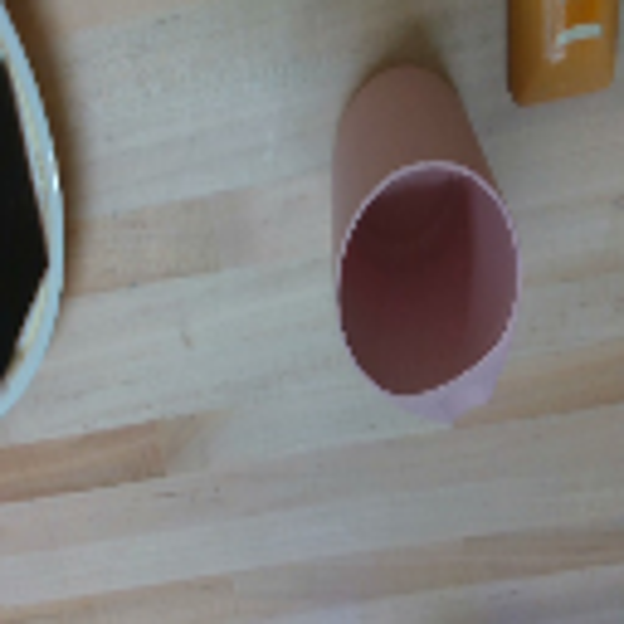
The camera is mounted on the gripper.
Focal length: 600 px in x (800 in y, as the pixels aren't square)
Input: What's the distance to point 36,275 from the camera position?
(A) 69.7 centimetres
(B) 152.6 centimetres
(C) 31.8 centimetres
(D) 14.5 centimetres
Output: (C)
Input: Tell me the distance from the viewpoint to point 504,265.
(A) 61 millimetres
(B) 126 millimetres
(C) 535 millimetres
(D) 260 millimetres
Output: (D)
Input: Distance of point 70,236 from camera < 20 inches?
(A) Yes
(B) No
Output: (A)
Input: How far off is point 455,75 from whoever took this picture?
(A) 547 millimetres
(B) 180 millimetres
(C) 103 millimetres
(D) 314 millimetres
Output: (D)
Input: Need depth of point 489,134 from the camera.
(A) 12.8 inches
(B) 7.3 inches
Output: (A)
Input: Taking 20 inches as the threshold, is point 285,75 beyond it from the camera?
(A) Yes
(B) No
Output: (B)
